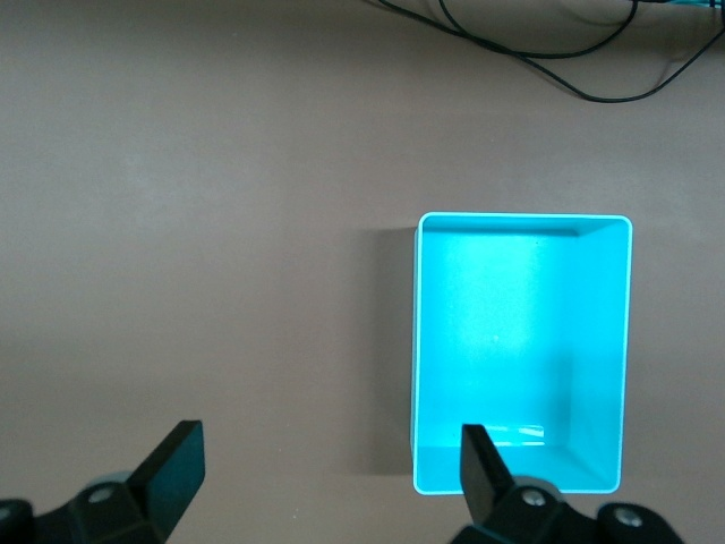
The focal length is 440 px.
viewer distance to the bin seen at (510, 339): 58.9 cm
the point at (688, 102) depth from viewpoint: 58.6 cm
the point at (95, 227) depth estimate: 57.3 cm
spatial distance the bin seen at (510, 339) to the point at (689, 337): 25.1 cm
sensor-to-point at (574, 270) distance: 58.8 cm
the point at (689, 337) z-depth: 59.8 cm
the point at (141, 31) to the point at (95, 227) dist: 26.2 cm
